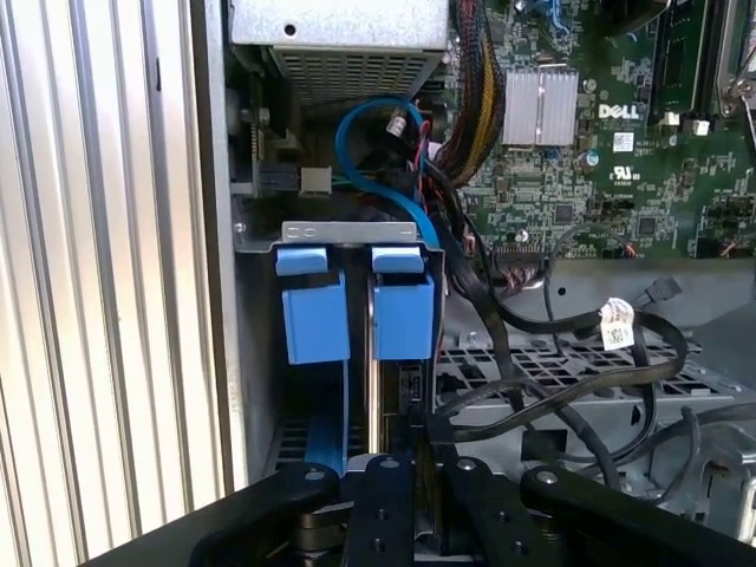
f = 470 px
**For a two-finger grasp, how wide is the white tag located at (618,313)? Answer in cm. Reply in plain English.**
A grasp on the white tag located at (618,313) requires a jaw opening of about 1.3 centimeters.

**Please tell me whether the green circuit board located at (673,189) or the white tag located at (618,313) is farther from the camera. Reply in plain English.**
Of the pair the green circuit board located at (673,189) and the white tag located at (618,313), the one farther out is the green circuit board.

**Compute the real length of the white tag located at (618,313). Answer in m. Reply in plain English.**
Measured end to end, the white tag located at (618,313) is approximately 0.022 meters.

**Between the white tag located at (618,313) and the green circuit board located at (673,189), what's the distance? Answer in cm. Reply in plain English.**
The direct distance between the white tag located at (618,313) and the green circuit board located at (673,189) works out to 15.7 centimeters.

